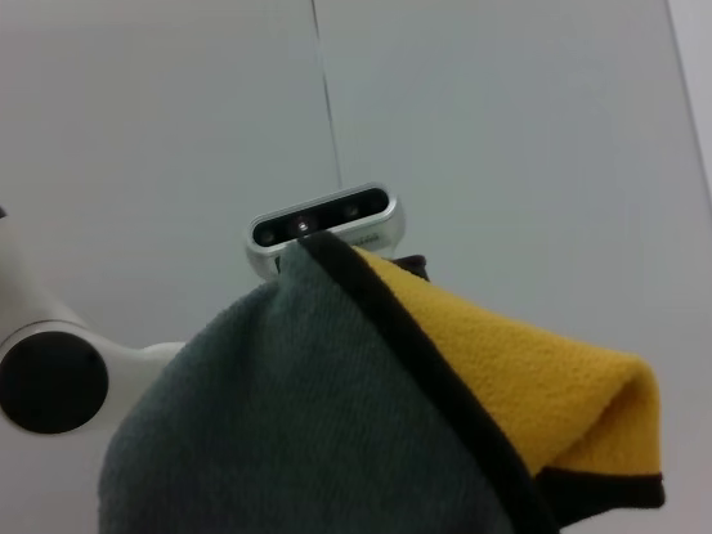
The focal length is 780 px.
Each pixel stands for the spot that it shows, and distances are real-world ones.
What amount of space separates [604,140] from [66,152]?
539 mm

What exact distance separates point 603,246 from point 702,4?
0.895 feet

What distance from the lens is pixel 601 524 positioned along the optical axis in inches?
29.98

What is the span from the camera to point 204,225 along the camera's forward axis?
75.5 centimetres

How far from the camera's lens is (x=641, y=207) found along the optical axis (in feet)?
2.665

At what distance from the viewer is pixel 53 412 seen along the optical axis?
42.0 cm

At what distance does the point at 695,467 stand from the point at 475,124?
0.412 meters

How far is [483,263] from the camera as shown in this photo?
0.786m

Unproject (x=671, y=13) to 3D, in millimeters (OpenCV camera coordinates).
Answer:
(343, -276, 845)

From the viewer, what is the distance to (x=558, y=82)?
2.694 ft

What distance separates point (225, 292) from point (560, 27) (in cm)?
45.0

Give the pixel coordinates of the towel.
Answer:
[308, 445]

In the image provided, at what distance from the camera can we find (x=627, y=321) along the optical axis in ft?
2.604

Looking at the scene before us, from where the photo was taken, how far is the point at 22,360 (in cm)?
41.9

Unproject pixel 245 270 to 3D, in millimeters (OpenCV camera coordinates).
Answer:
(-107, 4, 755)
